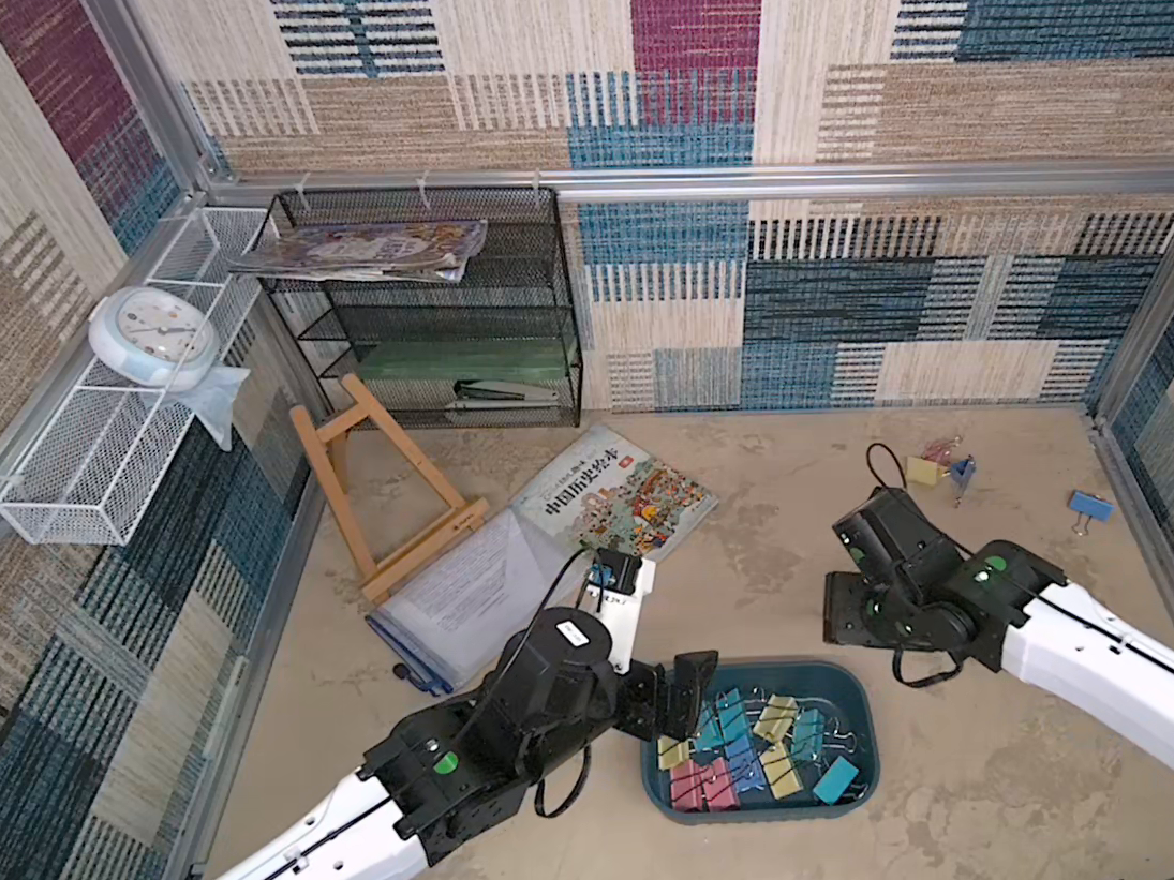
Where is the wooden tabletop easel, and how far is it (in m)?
(375, 583), 0.993 m
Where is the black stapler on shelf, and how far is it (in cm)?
(467, 389), 112.4 cm
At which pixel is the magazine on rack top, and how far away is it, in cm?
(436, 252), 88.4 cm
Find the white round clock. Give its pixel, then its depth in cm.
(174, 341), 77.2 cm
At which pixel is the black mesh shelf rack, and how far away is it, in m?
(492, 345), 1.105 m
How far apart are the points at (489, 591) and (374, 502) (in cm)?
23.5
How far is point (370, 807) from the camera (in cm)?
47.5
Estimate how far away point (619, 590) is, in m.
0.620
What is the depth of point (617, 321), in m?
1.137
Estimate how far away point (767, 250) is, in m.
1.060
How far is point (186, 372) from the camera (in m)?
0.753
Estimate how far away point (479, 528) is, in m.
1.082
